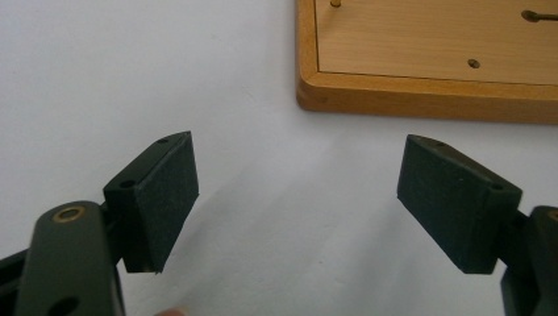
lens-to-surface at x=444, y=183 distance: 80 millimeters
lens-to-surface at x=259, y=102 distance: 148 millimeters
lens-to-surface at x=152, y=38 distance: 164 millimeters
lens-to-surface at x=229, y=192 distance: 124 millimeters
lens-to-surface at x=111, y=108 distance: 140 millimeters
